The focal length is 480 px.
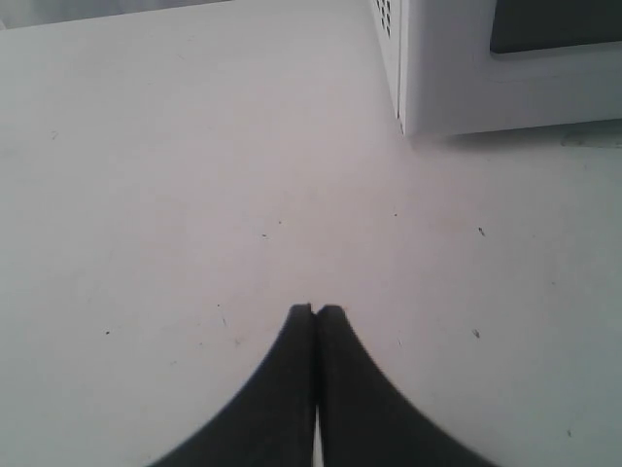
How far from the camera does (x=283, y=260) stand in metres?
0.307

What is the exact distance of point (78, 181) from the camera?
1.299 ft

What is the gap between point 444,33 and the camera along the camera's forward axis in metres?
0.288

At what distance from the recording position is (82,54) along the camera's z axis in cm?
60.1

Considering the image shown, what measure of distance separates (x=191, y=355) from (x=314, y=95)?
286mm

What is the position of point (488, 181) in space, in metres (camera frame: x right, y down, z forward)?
(0.126, -0.021, 0.339)

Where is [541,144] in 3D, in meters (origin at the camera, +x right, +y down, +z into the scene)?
(0.175, -0.051, 0.363)

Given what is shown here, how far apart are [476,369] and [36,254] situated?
29.2 cm

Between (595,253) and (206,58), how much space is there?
1.450ft

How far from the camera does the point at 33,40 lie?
659 mm

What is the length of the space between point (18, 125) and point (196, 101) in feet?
0.581

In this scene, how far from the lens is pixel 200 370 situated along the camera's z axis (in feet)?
0.833

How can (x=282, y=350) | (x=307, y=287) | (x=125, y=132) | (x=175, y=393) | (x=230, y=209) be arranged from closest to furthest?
(x=282, y=350)
(x=175, y=393)
(x=307, y=287)
(x=230, y=209)
(x=125, y=132)

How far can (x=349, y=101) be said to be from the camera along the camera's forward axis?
447 mm

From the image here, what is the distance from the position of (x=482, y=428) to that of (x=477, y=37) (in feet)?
0.713

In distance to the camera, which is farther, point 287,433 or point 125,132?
point 125,132

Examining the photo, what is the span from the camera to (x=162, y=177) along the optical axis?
0.388 m

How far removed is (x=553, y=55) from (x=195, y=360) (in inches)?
11.13

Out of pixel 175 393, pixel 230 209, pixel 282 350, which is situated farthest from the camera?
pixel 230 209

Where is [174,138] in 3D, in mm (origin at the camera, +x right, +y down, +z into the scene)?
(-121, -66, 431)

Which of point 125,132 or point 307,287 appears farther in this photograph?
point 125,132

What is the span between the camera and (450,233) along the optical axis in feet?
1.013

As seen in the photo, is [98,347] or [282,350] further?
[98,347]
